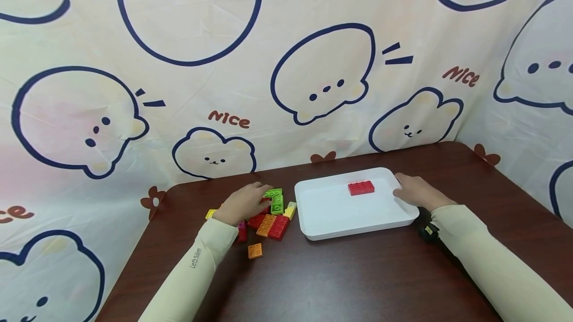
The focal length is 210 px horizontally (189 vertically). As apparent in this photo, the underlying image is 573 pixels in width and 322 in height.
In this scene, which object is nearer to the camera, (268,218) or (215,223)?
(215,223)

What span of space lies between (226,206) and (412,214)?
42.3 centimetres

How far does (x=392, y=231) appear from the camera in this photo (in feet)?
1.63

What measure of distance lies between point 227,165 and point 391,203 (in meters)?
0.49

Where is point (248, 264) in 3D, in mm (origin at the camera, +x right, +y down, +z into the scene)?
(-98, 261, 485)

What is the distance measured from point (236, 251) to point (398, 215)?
0.40m

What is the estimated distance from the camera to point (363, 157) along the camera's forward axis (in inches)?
27.93

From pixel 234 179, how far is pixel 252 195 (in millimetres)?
283

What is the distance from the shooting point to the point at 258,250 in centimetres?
49.0

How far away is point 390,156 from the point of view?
2.252 feet

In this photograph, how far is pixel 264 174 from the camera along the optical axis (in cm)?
73.5

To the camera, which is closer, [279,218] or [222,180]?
[279,218]

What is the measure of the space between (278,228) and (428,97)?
0.55 meters

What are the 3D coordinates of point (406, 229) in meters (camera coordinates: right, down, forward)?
(0.263, 0.172, 0.489)

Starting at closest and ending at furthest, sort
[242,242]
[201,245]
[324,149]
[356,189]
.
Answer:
[201,245], [242,242], [356,189], [324,149]

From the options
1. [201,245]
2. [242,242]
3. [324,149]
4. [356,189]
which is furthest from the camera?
[324,149]

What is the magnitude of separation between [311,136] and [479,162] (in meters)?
0.48

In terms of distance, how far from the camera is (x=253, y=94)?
1.693 feet

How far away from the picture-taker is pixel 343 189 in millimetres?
596

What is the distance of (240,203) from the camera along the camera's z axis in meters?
0.46

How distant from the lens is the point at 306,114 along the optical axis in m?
0.58

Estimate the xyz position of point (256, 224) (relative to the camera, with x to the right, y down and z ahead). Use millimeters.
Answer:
(-91, 180, 548)

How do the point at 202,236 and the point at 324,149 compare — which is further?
the point at 324,149
